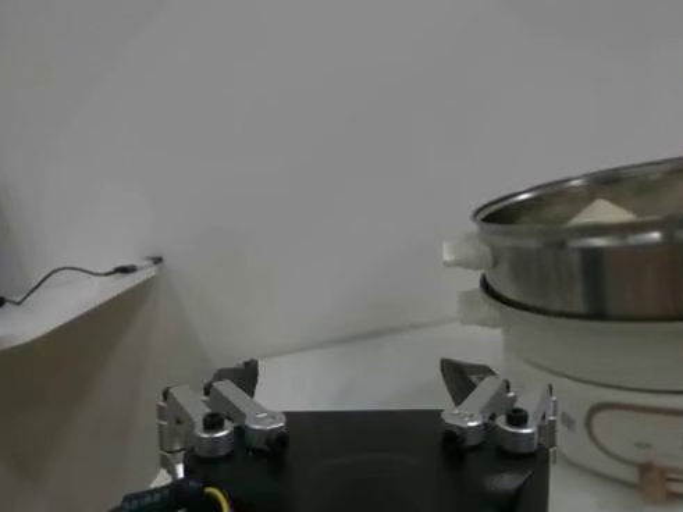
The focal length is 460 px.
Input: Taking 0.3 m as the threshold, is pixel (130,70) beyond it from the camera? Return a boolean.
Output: True
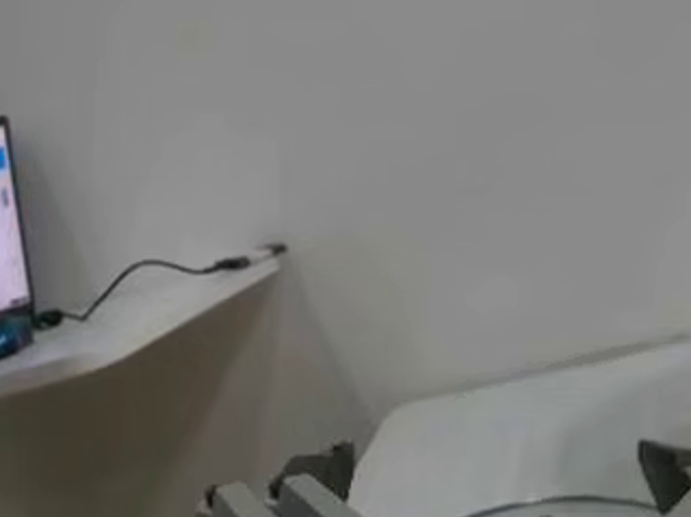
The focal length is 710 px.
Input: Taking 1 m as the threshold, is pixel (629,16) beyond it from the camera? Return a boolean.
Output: False
